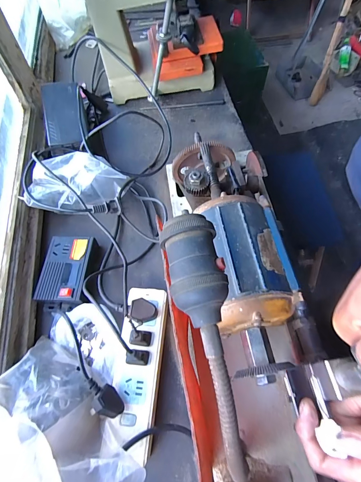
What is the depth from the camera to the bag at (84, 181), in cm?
45.4
